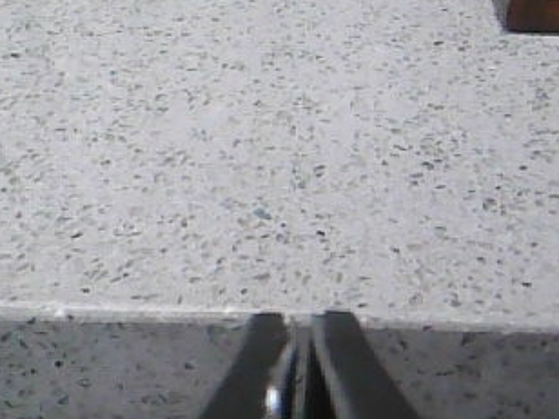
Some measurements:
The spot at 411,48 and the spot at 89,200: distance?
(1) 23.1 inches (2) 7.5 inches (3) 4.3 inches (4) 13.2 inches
(3)
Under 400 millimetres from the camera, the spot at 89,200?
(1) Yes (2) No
(1)
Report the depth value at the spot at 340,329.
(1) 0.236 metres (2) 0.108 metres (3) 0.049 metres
(2)
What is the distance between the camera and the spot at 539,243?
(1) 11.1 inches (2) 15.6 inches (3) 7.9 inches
(3)
